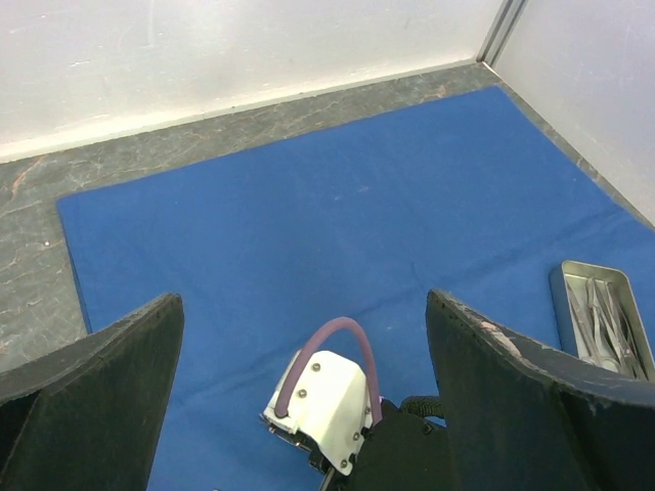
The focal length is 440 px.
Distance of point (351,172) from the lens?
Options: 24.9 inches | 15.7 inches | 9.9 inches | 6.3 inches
24.9 inches

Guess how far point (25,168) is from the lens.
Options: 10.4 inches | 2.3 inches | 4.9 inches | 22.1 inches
22.1 inches

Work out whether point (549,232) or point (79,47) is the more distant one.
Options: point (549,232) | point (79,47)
point (549,232)

